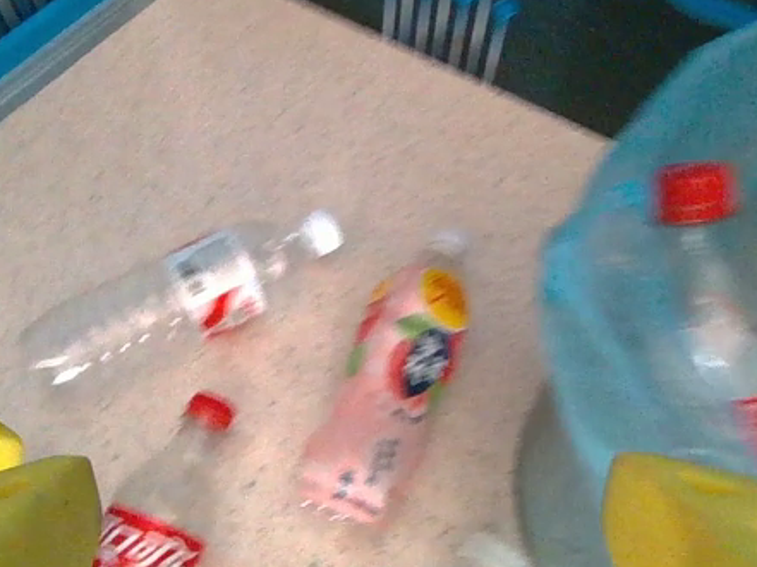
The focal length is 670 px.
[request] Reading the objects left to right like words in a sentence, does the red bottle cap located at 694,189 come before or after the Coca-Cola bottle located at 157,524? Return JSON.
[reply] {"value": "after"}
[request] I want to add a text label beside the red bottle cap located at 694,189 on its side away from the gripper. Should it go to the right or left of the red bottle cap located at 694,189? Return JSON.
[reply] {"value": "right"}
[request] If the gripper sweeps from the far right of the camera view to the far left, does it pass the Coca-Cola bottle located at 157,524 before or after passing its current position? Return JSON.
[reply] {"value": "after"}
